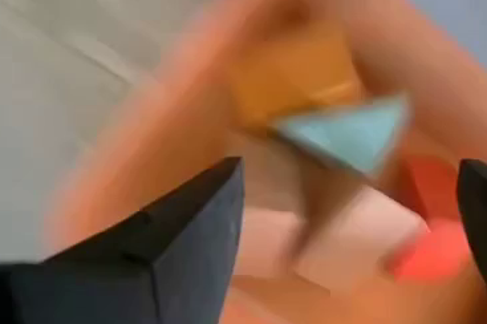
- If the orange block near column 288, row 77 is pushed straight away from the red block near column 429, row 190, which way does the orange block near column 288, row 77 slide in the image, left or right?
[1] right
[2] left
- 2
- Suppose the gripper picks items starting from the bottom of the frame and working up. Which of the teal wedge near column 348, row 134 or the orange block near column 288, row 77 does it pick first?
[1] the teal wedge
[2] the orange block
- 1
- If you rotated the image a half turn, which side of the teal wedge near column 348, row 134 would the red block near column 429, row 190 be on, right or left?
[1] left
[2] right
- 1
